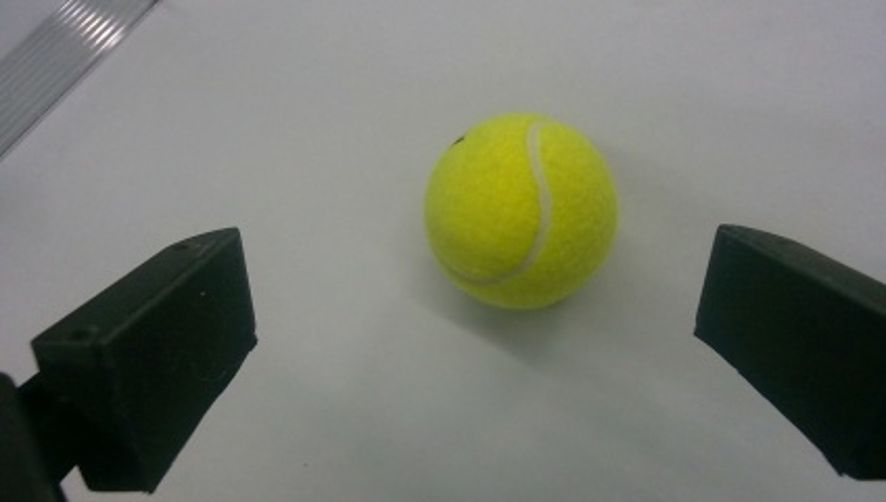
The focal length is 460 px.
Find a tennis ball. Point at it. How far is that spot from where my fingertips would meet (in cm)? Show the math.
Where the fingertips would meet: at (478, 277), depth ~ 11.2 cm
Tennis ball: at (521, 203), depth ~ 12.8 cm
Forward = object depth - fingertip depth = 12.8 - 11.2 = 1.6 cm
Right of the fingertips ~ 1.3 cm
Down from the fingertips ~ -2.0 cm
Straight-line distance = sqrt(forward**2 + right**2 + down**2) = sqrt(1.6**2 + 1.3**2 + (-2.0)**2) = 2.9 cm
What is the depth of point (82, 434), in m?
0.058
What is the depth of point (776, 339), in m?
0.072
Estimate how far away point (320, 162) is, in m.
0.237
